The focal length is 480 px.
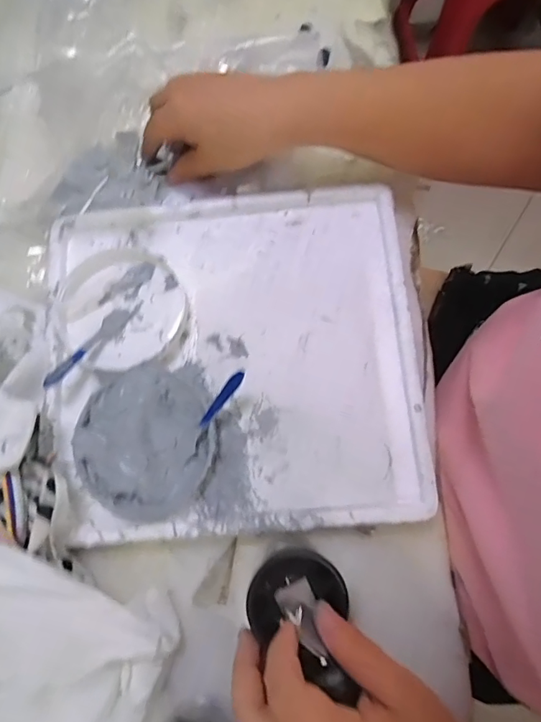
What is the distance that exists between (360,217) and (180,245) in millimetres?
146

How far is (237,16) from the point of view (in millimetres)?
426

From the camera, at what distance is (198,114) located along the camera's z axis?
0.353 m

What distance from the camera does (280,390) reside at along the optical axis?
0.349m

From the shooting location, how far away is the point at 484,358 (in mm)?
336

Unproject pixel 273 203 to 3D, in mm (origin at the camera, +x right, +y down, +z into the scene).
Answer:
(2, -127, 384)

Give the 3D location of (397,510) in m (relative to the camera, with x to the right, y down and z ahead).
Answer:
(0.085, 0.100, 0.319)

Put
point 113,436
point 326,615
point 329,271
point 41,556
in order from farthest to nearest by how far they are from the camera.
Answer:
point 329,271, point 113,436, point 41,556, point 326,615

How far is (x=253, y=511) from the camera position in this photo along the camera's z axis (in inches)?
12.81

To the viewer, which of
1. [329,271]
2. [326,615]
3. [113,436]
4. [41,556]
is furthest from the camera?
[329,271]

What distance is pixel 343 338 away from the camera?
35.9 cm

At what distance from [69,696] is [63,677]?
0.012 meters

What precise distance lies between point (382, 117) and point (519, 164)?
109 millimetres

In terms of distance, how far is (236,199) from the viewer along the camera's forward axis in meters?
0.383

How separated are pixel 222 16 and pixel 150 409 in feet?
1.172

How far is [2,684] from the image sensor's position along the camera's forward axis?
0.952ft

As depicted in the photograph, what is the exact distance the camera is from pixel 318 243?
377 mm

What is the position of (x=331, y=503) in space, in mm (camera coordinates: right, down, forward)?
(41, 96, 322)

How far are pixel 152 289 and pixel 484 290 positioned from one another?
13.98 inches

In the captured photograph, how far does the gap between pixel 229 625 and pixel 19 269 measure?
0.331 m

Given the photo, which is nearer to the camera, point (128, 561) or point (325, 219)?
point (128, 561)

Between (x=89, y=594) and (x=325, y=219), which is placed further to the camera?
(x=325, y=219)

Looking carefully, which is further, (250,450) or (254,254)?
(254,254)
